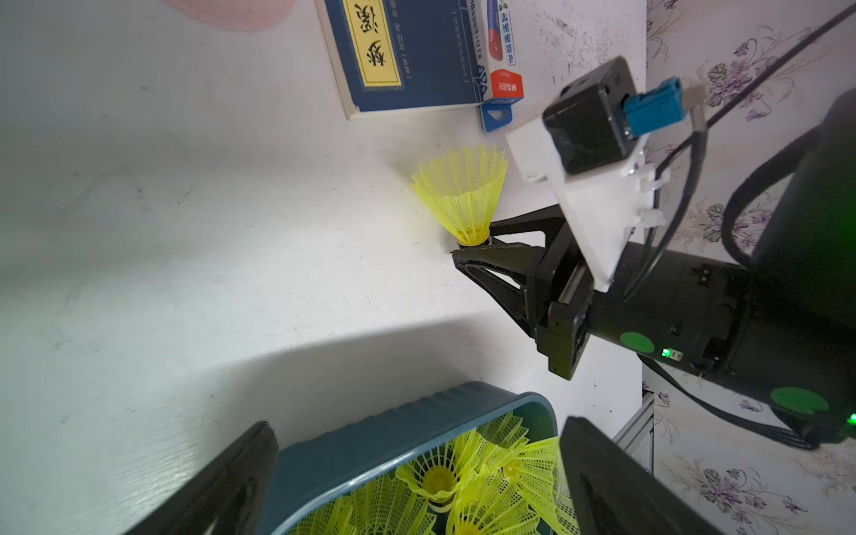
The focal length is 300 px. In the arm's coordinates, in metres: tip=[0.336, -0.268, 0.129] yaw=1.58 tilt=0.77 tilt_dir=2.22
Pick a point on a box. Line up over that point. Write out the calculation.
Box: at (497, 71)
Spot straight below the gripper: (310, 345)
Error right in the picture ~ 0.151 m
Error up in the picture ~ 0.196 m
Picture right, in the arm's axes = (cos(yaw), sin(yaw)) = (cos(1.58), sin(1.58)) = (-0.009, 1.000)
Picture up, in the arm's axes = (-sin(yaw), cos(yaw)) = (-1.000, -0.009)
Move = error right * picture right + error up * picture up = 0.151 * (-0.009, 1.000) + 0.196 * (-1.000, -0.009) = (-0.197, 0.149) m
Target = tip + move = (0.336, -0.268) + (-0.197, 0.149) = (0.139, -0.119) m
Distance to move = sqrt((-0.197)**2 + 0.149**2) = 0.247 m
Lined up before moving (within 0.02 m)? 0.247 >= 0.02, so no
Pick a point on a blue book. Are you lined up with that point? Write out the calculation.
Blue book: at (399, 45)
Spot straight below the gripper: (310, 345)
Error right in the picture ~ 0.058 m
Error up in the picture ~ 0.183 m
Picture right, in the arm's axes = (cos(yaw), sin(yaw)) = (cos(1.58), sin(1.58)) = (-0.009, 1.000)
Picture up, in the arm's axes = (-sin(yaw), cos(yaw)) = (-1.000, -0.009)
Move = error right * picture right + error up * picture up = 0.058 * (-0.009, 1.000) + 0.183 * (-1.000, -0.009) = (-0.184, 0.056) m
Target = tip + move = (0.336, -0.268) + (-0.184, 0.056) = (0.152, -0.212) m
Distance to move = sqrt((-0.184)**2 + 0.056**2) = 0.192 m
Lined up (within 0.02 m)? 0.192 >= 0.02, so no
